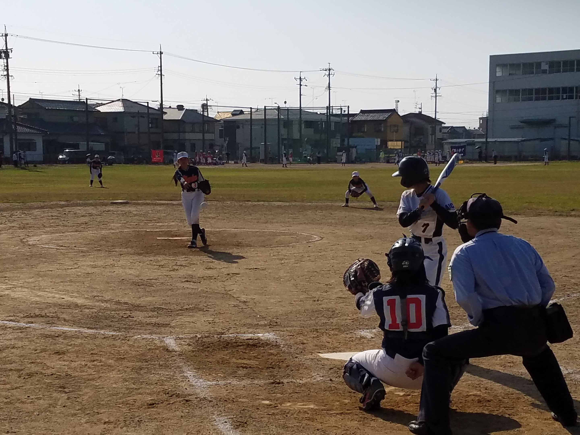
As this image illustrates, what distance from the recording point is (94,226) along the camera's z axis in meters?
17.9

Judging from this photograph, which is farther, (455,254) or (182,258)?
(182,258)

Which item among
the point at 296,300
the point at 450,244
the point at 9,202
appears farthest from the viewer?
the point at 9,202

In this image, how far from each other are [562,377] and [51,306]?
253 inches

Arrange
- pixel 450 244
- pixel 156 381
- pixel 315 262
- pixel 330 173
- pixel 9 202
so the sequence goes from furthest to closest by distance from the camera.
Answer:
pixel 330 173, pixel 9 202, pixel 450 244, pixel 315 262, pixel 156 381

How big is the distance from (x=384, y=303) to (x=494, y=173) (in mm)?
48965

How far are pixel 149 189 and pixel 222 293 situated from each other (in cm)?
2443

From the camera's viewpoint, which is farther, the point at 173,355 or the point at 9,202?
the point at 9,202

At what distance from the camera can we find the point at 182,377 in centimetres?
601

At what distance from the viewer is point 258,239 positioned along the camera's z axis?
15.3 metres

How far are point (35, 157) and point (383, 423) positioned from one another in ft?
265

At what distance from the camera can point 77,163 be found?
76750mm

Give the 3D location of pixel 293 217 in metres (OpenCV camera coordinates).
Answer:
(0.12, 0.00, 20.06)

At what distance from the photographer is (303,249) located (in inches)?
548

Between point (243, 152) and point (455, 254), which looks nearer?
point (455, 254)

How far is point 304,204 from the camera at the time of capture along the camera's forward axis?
79.2 feet

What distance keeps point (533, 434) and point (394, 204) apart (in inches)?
783

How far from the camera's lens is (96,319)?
27.0 ft

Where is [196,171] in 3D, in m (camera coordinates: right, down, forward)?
(-1.91, -0.93, 13.96)

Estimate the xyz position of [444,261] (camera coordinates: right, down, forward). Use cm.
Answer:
(161, 46, 710)

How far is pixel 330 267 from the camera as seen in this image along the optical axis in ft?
38.9

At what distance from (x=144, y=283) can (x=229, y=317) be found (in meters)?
2.58

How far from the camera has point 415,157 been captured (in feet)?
22.8
